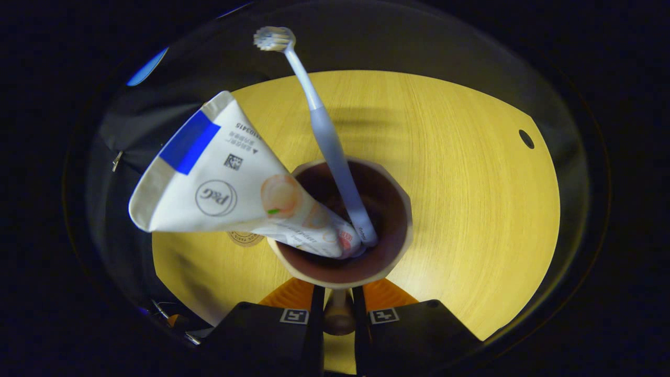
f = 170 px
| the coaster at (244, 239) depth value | 0.227m |
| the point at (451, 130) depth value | 0.210m |
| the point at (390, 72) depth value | 0.270m |
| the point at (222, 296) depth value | 0.204m |
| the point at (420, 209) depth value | 0.192m |
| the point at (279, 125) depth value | 0.276m |
